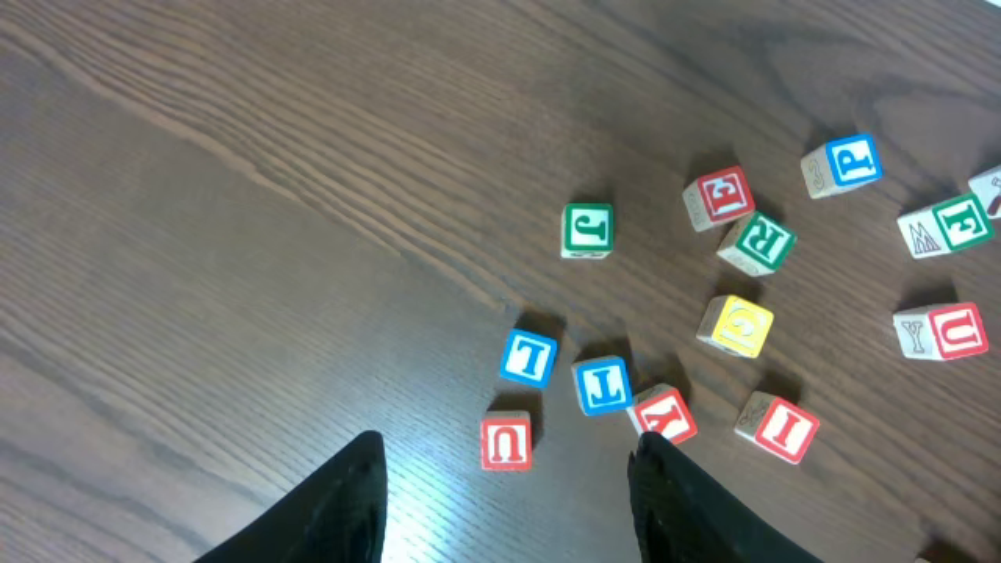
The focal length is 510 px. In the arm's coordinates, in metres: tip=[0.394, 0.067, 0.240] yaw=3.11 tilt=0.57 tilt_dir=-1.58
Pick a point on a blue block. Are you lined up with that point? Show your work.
Blue block: at (529, 352)
Going straight down, the gripper lands at: (506, 378)
Gap right in the picture ≈ 0.013 m
Gap up in the picture ≈ 0.016 m
Picture right, in the arm's axes = (cos(yaw), sin(yaw)) = (cos(3.11), sin(3.11)) = (-1.000, 0.032)
Picture up, in the arm's axes = (-sin(yaw), cos(yaw)) = (-0.032, -1.000)
Move = gap right · picture right + gap up · picture up = 0.013 · (-1.000, 0.032) + 0.016 · (-0.032, -1.000) = (-0.014, -0.016) m
Goal = tip + move = (0.394, 0.067) + (-0.014, -0.016) = (0.380, 0.051) m
Distance to move = √((-0.014)² + (-0.016)²) = 0.021 m
Lined up (within 0.02 m)? 0.021 ≥ 0.02, so no
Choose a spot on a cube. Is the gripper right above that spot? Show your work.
Cube: at (735, 327)
Going straight down, the gripper lands at: (506, 378)
Gap right in the picture ≈ 0.139 m
Gap up in the picture ≈ 0.032 m
Picture right, in the arm's axes = (cos(yaw), sin(yaw)) = (cos(3.11), sin(3.11)) = (-1.000, 0.032)
Picture up, in the arm's axes = (-sin(yaw), cos(yaw)) = (-0.032, -1.000)
Move = gap right · picture right + gap up · picture up = 0.139 · (-1.000, 0.032) + 0.032 · (-0.032, -1.000) = (-0.140, -0.028) m
Goal = tip + move = (0.394, 0.067) + (-0.140, -0.028) = (0.254, 0.039) m
Distance to move = √((-0.140)² + (-0.028)²) = 0.143 m
Lined up (within 0.02 m)? 0.143 ≥ 0.02, so no
